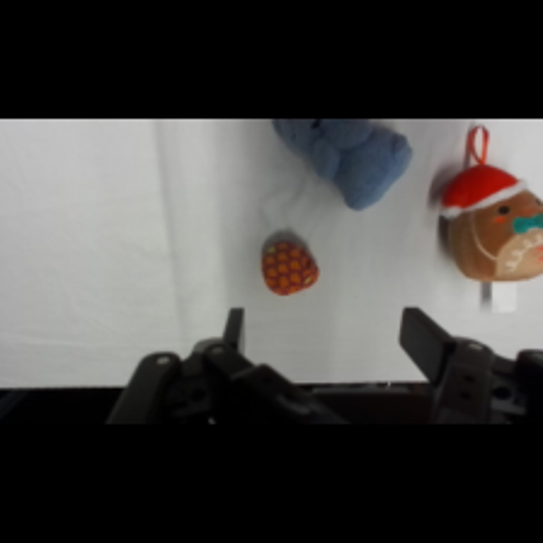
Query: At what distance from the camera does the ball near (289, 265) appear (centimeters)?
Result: ~34.0 centimetres
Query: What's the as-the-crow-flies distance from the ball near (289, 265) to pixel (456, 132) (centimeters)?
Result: ~23.1 centimetres
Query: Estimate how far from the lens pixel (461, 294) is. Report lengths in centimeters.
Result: ~38.6 centimetres
